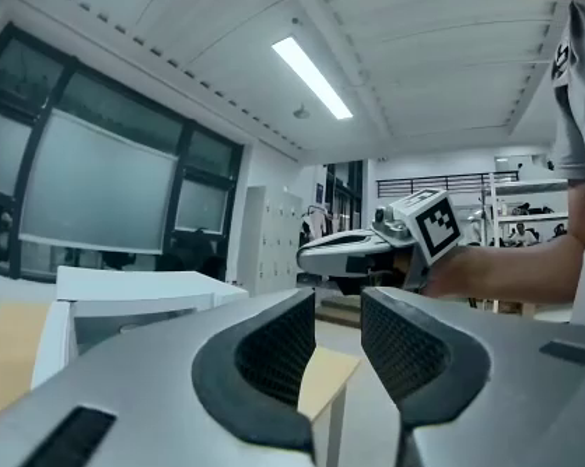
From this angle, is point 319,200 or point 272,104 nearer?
point 272,104

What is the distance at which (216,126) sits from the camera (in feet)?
9.358

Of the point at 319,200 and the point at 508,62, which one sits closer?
the point at 508,62

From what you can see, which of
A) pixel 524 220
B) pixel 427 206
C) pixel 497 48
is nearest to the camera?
pixel 427 206

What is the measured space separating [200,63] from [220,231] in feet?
7.625

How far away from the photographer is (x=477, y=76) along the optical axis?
127.8cm

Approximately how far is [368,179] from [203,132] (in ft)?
11.662

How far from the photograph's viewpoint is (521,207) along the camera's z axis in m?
1.796

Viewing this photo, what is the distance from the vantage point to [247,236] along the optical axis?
3098 mm

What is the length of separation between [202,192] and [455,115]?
150.40 inches

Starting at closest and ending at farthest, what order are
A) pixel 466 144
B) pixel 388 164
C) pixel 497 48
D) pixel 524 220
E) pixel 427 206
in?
pixel 427 206
pixel 497 48
pixel 524 220
pixel 466 144
pixel 388 164

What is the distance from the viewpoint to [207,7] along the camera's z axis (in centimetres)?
115.7

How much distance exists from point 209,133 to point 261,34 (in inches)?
72.49

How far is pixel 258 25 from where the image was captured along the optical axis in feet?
4.380

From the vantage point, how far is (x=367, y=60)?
5.065 ft

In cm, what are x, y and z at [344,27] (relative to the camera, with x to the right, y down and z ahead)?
(36.0, -171.1, 120.6)

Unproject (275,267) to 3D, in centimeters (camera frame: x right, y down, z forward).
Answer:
(-26.0, 50.6, 322.1)

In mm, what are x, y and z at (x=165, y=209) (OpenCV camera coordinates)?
(-1675, -261, 2699)

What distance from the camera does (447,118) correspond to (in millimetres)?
2170

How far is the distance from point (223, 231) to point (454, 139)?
3.928m

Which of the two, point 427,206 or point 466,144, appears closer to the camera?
point 427,206

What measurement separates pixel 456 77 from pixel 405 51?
73.8 cm

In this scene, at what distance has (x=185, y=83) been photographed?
212.7cm
